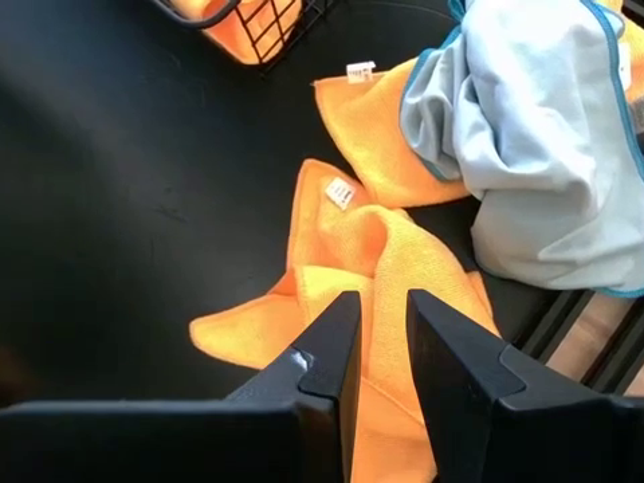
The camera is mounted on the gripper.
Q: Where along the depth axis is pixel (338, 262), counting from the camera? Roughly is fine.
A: 313 millimetres.
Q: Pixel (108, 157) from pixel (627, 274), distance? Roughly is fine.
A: 424 millimetres.
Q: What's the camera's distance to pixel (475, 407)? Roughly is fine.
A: 64 millimetres.
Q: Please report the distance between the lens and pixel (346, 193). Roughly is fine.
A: 346 millimetres.
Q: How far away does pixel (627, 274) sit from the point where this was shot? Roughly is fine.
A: 300 millimetres.
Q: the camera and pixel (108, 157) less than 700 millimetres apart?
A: Yes.
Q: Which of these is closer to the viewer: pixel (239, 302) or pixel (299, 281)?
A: Pixel (299, 281).
